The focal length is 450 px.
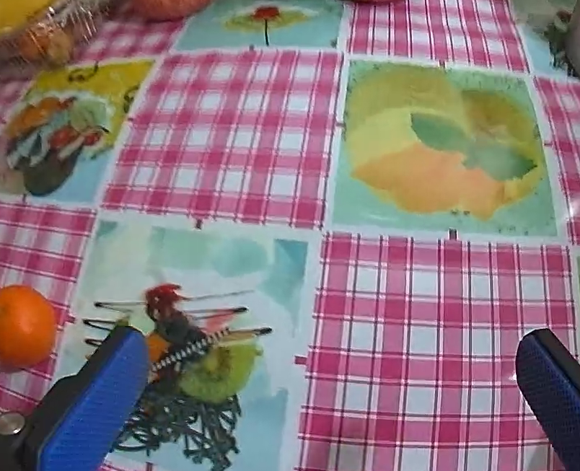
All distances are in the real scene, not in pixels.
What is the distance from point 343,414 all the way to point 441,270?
0.256ft

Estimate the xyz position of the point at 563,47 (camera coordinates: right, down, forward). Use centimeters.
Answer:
(19.6, -13.4, 25.5)

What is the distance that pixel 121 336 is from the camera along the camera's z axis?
101 mm

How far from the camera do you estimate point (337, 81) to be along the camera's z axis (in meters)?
0.249

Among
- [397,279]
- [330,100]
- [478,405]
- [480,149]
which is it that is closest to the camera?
[478,405]

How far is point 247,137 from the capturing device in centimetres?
23.7

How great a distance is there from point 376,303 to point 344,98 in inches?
4.72

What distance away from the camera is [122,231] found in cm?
22.3

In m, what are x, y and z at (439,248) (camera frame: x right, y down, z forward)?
(0.070, 0.007, 0.199)

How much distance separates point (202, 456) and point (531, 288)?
165mm

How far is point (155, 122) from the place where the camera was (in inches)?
9.92

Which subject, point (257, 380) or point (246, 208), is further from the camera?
point (246, 208)

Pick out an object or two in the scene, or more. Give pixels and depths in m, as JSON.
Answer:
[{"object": "loose orange", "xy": [19, 335], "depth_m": 0.174}]

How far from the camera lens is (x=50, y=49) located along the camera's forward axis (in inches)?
11.19

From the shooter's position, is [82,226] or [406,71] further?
[406,71]

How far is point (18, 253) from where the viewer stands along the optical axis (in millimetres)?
225

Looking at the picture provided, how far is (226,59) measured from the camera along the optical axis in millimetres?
271

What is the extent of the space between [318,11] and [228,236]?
0.603 ft
